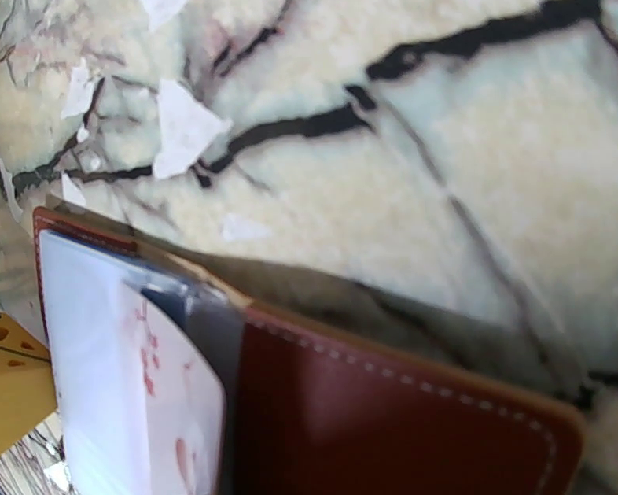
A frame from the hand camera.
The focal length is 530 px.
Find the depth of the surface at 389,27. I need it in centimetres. 6.9 cm.
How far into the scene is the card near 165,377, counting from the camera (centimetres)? 10.3 cm.
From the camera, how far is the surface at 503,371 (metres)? 0.068 m.
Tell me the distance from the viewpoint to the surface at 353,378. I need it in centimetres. 7.5 cm.
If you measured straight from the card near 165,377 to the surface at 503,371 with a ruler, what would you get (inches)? 2.6 in.
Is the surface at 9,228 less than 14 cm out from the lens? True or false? False.
